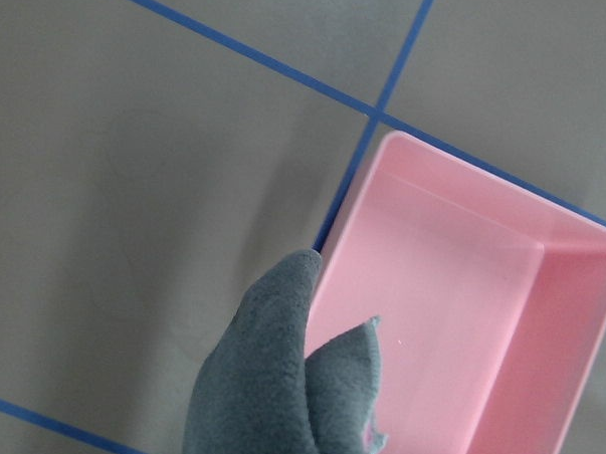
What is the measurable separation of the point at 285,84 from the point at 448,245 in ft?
0.77

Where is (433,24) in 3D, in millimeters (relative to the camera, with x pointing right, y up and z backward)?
(137, 213, -487)

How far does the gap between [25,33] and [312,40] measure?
0.27 meters

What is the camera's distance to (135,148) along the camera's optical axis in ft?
1.47

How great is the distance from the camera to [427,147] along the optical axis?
0.38 meters

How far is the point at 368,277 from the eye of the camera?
47.4 centimetres

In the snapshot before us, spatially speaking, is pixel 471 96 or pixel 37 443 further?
pixel 471 96

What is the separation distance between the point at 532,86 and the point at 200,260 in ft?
1.30

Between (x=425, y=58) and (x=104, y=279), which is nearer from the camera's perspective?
(x=104, y=279)

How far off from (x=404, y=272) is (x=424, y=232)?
0.05 metres

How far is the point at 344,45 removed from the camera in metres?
0.47

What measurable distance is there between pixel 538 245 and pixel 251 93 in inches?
13.52

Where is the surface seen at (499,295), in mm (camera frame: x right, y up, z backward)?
(210, -73, -495)

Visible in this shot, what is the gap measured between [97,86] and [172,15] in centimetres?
10.0

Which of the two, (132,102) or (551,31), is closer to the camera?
(132,102)

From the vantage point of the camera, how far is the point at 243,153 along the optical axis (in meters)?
0.46

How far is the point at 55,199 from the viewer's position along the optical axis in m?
0.44

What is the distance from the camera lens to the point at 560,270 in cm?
47.2

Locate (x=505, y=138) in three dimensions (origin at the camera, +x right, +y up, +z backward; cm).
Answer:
(21.7, 9.6, -49.8)

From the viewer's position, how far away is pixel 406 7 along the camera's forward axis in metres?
0.48

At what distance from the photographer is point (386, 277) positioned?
477 mm
